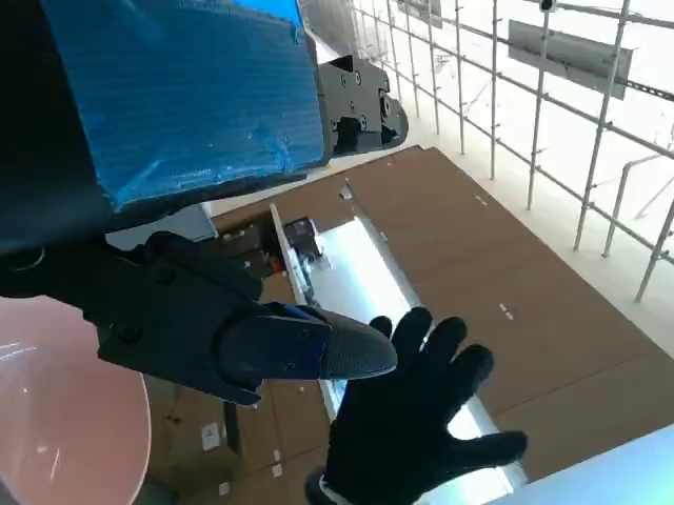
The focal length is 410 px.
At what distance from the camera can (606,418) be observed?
1.76m

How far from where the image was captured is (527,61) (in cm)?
290.5

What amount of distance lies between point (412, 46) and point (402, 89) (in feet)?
1.73

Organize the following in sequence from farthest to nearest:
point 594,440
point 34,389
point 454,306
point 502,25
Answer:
point 502,25 → point 454,306 → point 594,440 → point 34,389

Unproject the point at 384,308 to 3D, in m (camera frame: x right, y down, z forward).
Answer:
(0.323, 0.350, 2.704)

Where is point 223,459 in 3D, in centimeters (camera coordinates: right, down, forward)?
(-49.4, 90.3, 181.4)

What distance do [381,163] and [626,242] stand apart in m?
2.02

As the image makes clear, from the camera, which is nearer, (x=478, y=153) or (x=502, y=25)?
(x=502, y=25)

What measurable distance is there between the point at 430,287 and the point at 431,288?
12 millimetres

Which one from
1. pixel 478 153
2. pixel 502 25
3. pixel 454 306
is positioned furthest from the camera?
pixel 478 153

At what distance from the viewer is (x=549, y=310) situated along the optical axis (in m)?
2.24

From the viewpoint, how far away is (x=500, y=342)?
215.9cm

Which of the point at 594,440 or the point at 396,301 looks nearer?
the point at 594,440

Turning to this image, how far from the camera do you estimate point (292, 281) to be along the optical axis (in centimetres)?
279.5

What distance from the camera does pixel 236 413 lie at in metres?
2.14

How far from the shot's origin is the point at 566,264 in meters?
2.45

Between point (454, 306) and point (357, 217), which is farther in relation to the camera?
point (357, 217)

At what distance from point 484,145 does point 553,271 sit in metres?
1.66

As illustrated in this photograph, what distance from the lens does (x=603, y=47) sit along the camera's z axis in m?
2.30

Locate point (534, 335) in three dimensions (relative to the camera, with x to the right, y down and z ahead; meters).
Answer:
(1.039, 0.417, 2.145)

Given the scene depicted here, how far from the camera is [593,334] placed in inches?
81.61

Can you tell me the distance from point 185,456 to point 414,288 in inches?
60.79

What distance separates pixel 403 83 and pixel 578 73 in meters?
2.40
